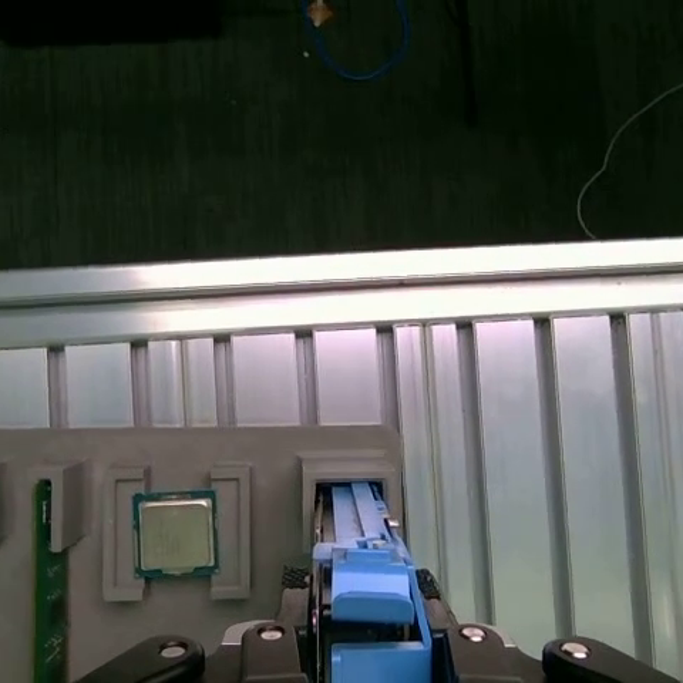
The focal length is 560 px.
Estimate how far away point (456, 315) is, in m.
0.281
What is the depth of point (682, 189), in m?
1.162
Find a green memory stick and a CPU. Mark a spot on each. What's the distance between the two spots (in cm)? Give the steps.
Green memory stick: pixel (50, 599), depth ≈ 24.0 cm
CPU: pixel (174, 531), depth ≈ 24.7 cm
Offset across the image ≈ 5.9 cm
Depth offset = 24.7 - 24.0 = 0.7 cm
Straight-line distance = √(offset across the image² + depth offset²) = √(5.9² + 0.7²) = 5.9 cm
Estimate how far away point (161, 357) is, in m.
0.270
